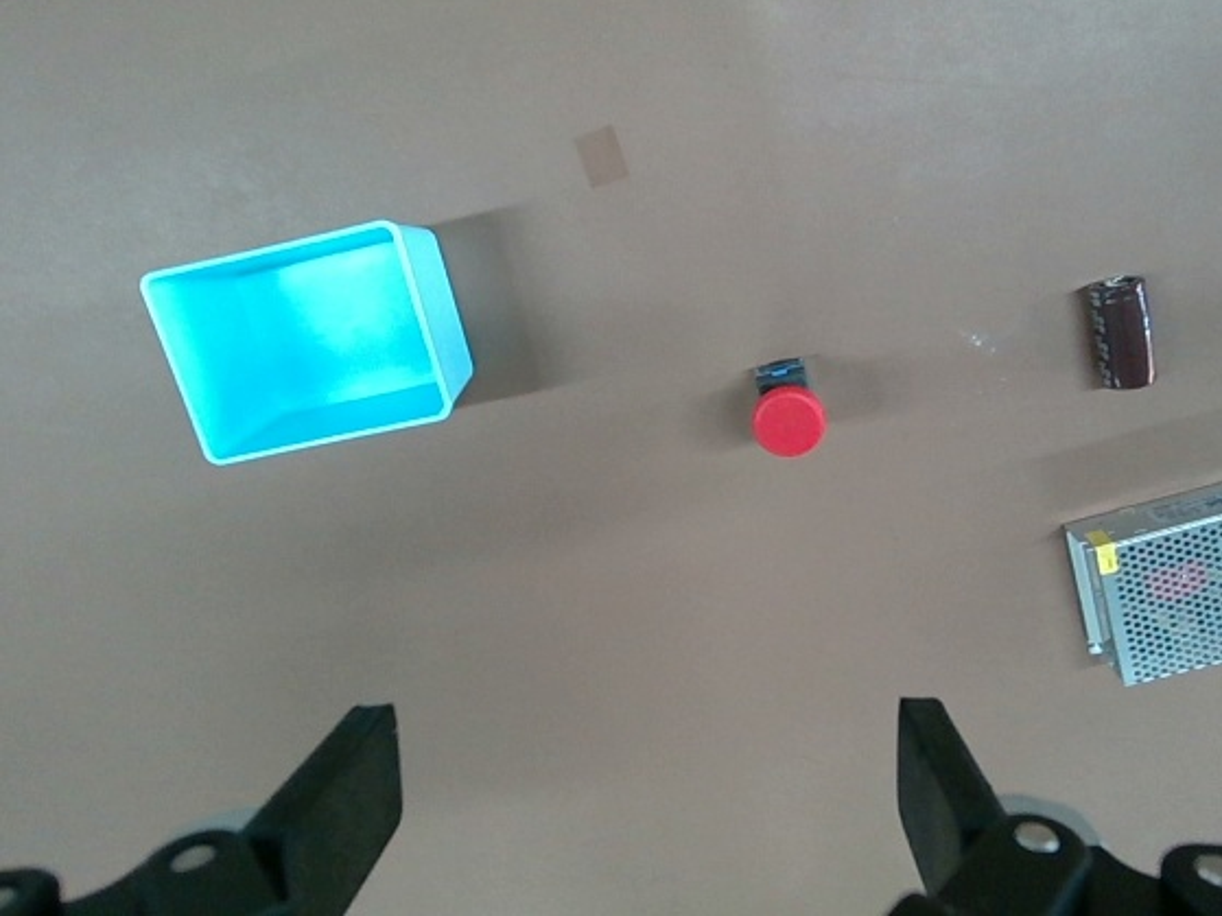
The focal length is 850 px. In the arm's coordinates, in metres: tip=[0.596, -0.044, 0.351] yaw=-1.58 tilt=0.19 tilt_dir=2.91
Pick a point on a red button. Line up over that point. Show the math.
Red button: at (790, 414)
Spot straight below the gripper: (713, 344)
Error right in the picture ≈ 0.043 m
Error up in the picture ≈ -0.024 m
Picture right, in the arm's axes = (cos(yaw), sin(yaw)) = (cos(-1.58), sin(-1.58)) = (-0.009, -1.000)
Picture up, in the arm's axes = (-sin(yaw), cos(yaw)) = (1.000, -0.009)
Move = error right × picture right + error up × picture up = 0.043 × (-0.009, -1.000) + (-0.024) × (1.000, -0.009) = (-0.024, -0.043) m
New position = tip + move = (0.596, -0.044) + (-0.024, -0.043) = (0.572, -0.087) m
Length of the move = √((-0.024)² + (-0.043)²) = 0.049 m
Lined up already (within 0.02 m)? 0.049 ≥ 0.02, so no
